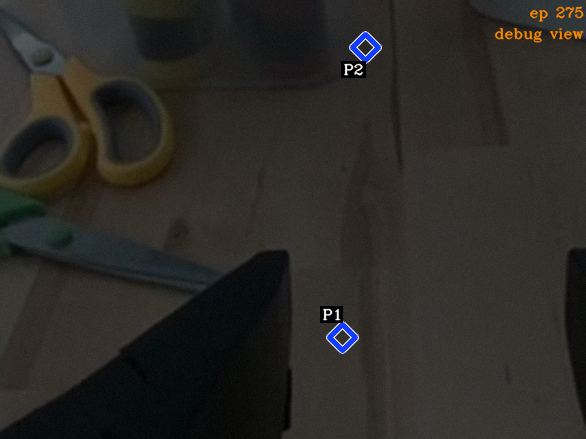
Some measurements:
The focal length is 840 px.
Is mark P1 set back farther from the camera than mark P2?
no
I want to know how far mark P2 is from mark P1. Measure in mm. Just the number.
176
